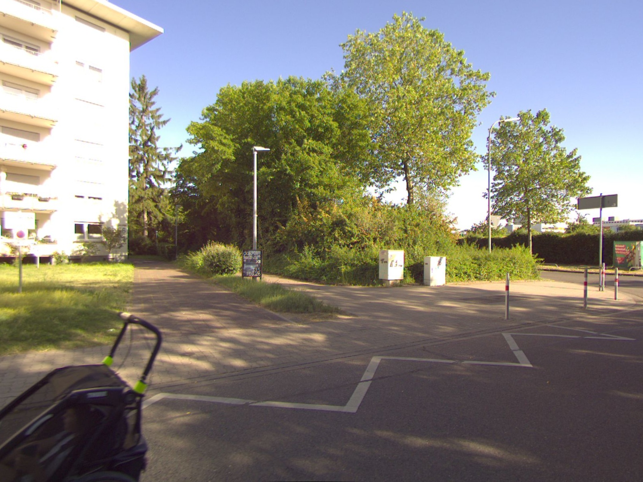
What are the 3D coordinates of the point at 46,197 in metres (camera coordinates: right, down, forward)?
(-17.14, -2.63, 24.32)

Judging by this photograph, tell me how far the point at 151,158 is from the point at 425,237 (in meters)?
41.9

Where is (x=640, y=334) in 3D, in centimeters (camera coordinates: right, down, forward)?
(531, 151, 668)

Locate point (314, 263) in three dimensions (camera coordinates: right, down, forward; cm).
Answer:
(-30, 99, 1784)

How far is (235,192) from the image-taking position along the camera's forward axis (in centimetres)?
3054

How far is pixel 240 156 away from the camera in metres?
20.9

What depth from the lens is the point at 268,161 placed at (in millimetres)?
22246

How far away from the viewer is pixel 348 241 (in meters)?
17.2

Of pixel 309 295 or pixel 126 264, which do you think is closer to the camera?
pixel 309 295

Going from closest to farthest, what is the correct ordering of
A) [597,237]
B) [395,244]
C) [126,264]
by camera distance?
[395,244], [126,264], [597,237]

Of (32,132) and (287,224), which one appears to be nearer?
(287,224)

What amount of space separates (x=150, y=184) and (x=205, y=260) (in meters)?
34.0

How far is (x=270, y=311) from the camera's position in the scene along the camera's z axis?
8.51m

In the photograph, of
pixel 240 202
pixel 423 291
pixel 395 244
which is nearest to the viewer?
pixel 423 291

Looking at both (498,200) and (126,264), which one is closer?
(126,264)

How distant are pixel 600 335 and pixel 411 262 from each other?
8.83 metres

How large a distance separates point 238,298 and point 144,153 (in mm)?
38420

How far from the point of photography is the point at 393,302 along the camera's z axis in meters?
9.92

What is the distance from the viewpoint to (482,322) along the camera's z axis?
779 centimetres

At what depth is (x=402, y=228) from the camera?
2115 cm

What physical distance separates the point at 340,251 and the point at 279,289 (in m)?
6.55

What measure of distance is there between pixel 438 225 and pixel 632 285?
8.97 metres

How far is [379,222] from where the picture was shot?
19044mm
